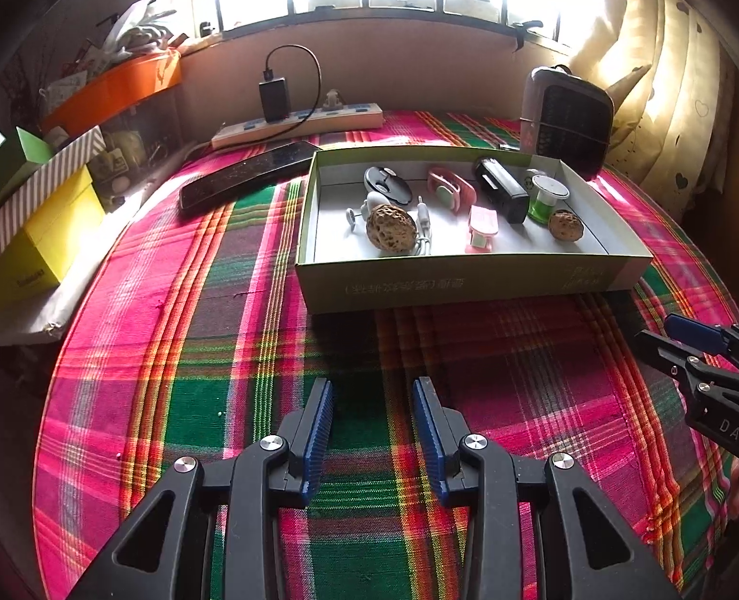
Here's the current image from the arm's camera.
1. How far would I have to move to get from the green-based spool at 547,199 to the big walnut at 389,228 in a straight line?
14.1 cm.
2. In the actual world, the heater at 568,115 is how far from the power strip at 328,120?
30.9 cm.
3. If you measured from the camera, would the pink clip at 482,226 or the heater at 568,115 be closer?
The pink clip.
4. From the camera's point of view, is the power strip at 328,120 or the box at 467,283 farther away?
The power strip.
5. what depth is the green-based spool at 547,199 at
19.5 cm.
6. Tell me if the small walnut at 566,225 is beyond 30 cm from the camera. Reply YES or NO.
NO.
7. What's the camera depth reading for the spot at pixel 367,125?
36.7 cm.
